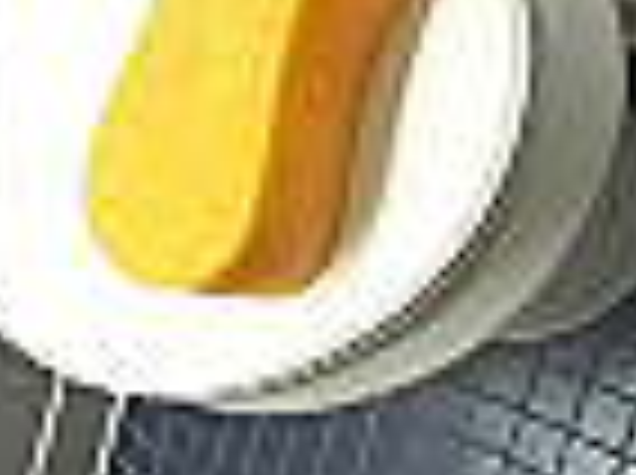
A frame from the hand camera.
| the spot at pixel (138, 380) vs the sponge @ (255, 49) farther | The spot at pixel (138, 380). |
